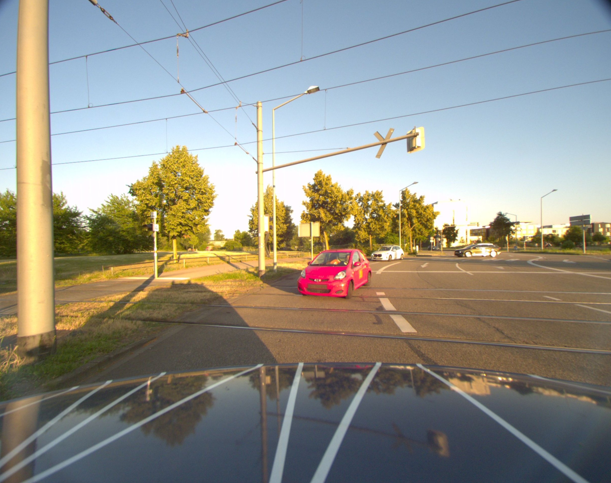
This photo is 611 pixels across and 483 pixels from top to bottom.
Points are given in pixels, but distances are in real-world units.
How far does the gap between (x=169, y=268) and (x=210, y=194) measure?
683cm

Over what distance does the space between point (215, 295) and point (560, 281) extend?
44.4ft

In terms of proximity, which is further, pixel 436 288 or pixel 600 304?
pixel 436 288

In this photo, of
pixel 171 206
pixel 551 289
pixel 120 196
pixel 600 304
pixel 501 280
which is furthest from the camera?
pixel 120 196

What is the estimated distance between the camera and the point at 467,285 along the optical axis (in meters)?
8.92

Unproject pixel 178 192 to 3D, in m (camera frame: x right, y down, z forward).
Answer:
(-11.14, -4.26, 19.98)

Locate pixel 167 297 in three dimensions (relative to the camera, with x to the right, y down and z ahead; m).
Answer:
(-4.84, 1.95, 7.91)

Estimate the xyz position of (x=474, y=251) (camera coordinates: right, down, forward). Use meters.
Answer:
(20.11, 1.19, 27.78)

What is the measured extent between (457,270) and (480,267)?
105 inches

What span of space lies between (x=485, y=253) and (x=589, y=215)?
1452 centimetres

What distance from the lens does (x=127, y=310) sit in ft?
21.1

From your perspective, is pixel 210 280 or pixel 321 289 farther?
pixel 210 280

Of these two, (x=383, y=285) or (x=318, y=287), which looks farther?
(x=383, y=285)

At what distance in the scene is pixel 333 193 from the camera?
22.4m

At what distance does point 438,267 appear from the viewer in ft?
52.0

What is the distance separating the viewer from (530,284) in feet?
29.2

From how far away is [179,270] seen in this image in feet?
52.3

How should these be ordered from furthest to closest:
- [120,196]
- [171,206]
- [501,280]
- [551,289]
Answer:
1. [120,196]
2. [171,206]
3. [501,280]
4. [551,289]

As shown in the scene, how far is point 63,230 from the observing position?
118 feet

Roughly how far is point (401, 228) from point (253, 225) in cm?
2653

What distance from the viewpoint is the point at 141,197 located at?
1541 centimetres

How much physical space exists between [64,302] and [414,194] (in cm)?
3929

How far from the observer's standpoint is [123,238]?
3561 cm
